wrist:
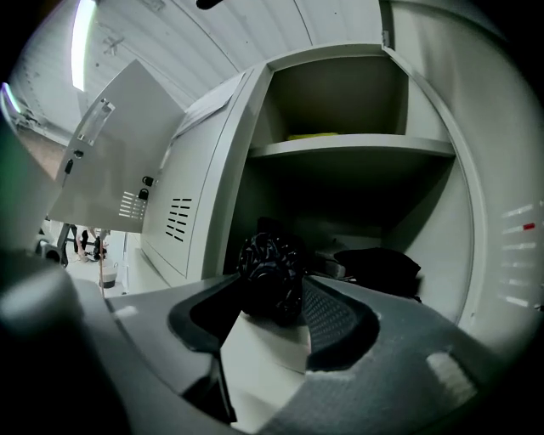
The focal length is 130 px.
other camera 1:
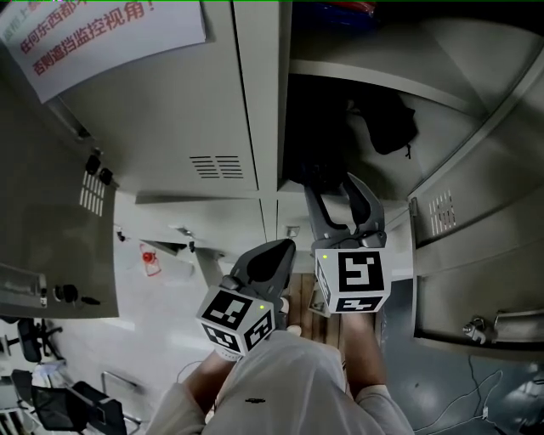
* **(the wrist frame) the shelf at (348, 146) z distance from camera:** 133 mm
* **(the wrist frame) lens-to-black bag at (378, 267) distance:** 163 mm
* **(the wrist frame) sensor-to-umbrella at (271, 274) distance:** 101 mm
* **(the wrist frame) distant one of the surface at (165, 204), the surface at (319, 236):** the surface at (319, 236)
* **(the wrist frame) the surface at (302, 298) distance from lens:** 98 mm
